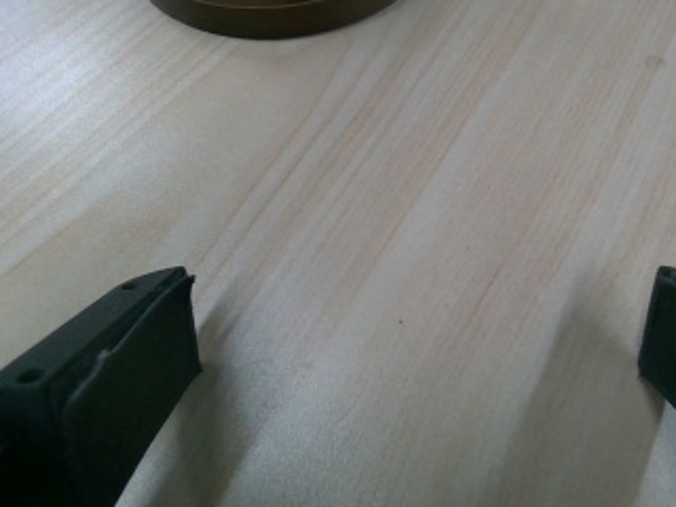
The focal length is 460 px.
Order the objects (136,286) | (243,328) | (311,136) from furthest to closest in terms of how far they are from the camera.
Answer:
(311,136), (243,328), (136,286)

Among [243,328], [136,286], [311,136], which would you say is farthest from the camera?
[311,136]

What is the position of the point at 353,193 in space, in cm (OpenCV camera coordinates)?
(0.4, -1.5, 11.4)

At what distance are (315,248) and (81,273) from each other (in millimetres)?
53

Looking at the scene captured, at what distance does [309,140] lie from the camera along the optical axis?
122mm

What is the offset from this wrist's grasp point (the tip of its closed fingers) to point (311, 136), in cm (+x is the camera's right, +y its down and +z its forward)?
(-2.5, -3.9, 1.1)

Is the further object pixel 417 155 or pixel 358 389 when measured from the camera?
pixel 417 155

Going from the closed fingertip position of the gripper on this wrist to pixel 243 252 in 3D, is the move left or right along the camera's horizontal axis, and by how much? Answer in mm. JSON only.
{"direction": "left", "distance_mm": 40}

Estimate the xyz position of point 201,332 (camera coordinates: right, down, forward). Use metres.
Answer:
(-0.029, 0.017, 0.100)

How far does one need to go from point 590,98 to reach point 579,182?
31mm

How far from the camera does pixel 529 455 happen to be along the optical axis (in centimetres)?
8.4

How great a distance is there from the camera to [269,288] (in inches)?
4.07

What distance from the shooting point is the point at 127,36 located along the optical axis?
145 millimetres

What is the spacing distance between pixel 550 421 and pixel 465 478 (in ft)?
0.07

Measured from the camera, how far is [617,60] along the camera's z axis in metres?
0.13

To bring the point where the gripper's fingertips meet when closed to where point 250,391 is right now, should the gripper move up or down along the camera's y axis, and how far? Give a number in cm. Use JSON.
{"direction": "down", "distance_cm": 2.0}

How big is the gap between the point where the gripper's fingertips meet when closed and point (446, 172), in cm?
3.0

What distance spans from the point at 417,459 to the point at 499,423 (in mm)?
17

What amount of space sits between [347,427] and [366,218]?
47 millimetres

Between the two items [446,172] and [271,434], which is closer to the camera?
[271,434]

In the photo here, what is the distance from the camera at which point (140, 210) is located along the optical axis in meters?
0.12

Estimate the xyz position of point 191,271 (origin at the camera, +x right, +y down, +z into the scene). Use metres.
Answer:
(-0.033, 0.004, 0.107)

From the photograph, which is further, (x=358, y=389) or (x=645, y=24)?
(x=645, y=24)

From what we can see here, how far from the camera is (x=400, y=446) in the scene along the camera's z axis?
0.283 ft

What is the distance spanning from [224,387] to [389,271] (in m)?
0.04

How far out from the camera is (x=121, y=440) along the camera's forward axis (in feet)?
0.21

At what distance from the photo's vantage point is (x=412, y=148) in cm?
11.9
